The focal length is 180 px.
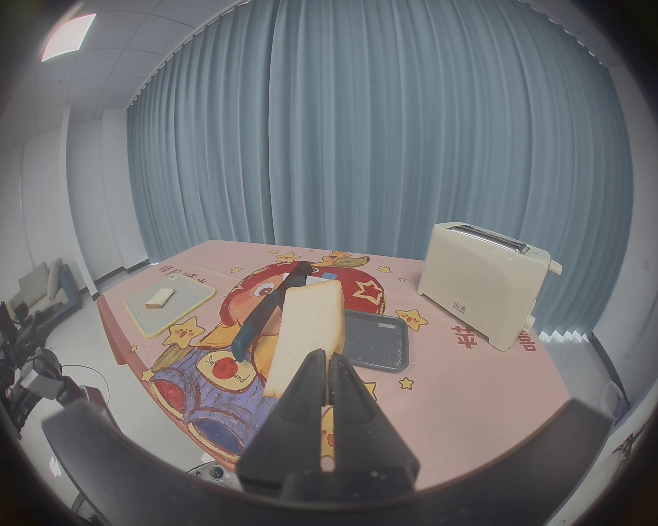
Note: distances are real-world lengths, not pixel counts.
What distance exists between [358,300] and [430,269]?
16.1 centimetres

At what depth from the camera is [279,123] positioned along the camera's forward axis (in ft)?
2.99

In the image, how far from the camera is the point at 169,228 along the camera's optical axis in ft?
5.72

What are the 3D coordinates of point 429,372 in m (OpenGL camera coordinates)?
(0.139, -0.150, -0.202)

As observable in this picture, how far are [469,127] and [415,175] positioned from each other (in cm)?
41.9

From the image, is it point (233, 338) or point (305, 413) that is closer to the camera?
point (305, 413)

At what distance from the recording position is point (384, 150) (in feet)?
2.72

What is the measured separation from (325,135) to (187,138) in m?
1.38

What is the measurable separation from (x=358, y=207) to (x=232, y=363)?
0.97 m

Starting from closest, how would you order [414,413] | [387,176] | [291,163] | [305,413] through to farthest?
[305,413]
[414,413]
[387,176]
[291,163]

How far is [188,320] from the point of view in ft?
0.97

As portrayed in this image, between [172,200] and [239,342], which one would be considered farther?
[172,200]

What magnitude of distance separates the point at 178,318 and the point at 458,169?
1.27 metres

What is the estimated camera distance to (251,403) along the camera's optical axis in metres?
0.17

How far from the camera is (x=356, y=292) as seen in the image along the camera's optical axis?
0.39 metres

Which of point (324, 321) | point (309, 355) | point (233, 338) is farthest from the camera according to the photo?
point (233, 338)

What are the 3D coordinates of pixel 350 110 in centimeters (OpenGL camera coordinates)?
(11.8, 85.6, -80.2)

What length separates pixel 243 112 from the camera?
931mm

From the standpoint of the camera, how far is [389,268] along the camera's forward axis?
49.3 cm

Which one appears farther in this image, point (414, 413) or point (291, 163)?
point (291, 163)

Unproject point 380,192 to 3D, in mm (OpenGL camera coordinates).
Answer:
(284, 393, -928)

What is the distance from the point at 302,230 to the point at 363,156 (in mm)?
594

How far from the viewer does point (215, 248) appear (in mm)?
686
